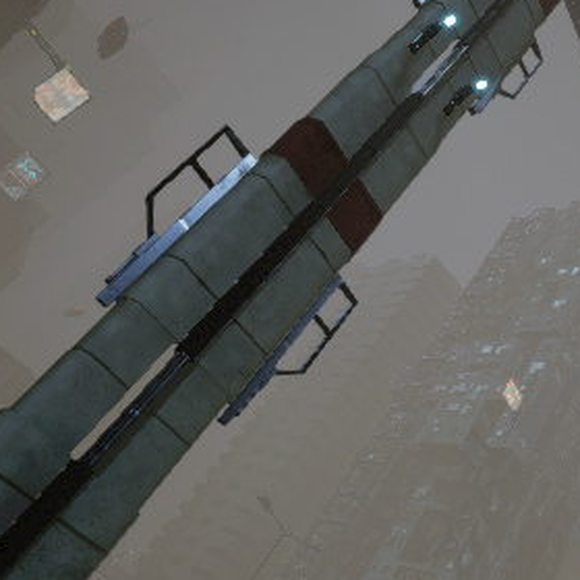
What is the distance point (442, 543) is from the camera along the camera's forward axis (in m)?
55.1

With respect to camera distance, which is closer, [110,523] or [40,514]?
[40,514]

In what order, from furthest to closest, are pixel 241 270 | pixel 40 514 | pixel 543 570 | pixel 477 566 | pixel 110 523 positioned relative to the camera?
pixel 543 570 > pixel 477 566 > pixel 241 270 > pixel 110 523 > pixel 40 514

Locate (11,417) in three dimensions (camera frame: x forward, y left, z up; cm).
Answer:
(847, 323, -159)

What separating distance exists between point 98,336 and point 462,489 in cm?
5994

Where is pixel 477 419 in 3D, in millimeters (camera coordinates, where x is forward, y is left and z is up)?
(64798, -19340, -13393)

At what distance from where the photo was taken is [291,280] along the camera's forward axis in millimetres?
10932

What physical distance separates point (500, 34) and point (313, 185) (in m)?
6.86

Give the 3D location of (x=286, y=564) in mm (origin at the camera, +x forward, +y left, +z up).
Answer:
(70131, 228, -30177)

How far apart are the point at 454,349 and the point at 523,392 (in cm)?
1625

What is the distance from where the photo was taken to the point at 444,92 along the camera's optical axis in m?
13.8

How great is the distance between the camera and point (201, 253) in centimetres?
1008

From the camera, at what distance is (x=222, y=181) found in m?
10.8

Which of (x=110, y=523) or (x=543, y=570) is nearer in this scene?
(x=110, y=523)

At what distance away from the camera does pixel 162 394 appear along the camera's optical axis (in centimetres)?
979

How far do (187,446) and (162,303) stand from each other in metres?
2.03

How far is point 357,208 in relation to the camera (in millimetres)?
11902

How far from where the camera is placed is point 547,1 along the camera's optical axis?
16.3 meters

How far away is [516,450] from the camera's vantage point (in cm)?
5865

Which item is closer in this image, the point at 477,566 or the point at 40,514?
the point at 40,514

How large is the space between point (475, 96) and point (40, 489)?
11268 millimetres

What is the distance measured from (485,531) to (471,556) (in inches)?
110

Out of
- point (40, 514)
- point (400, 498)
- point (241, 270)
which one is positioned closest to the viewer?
point (40, 514)
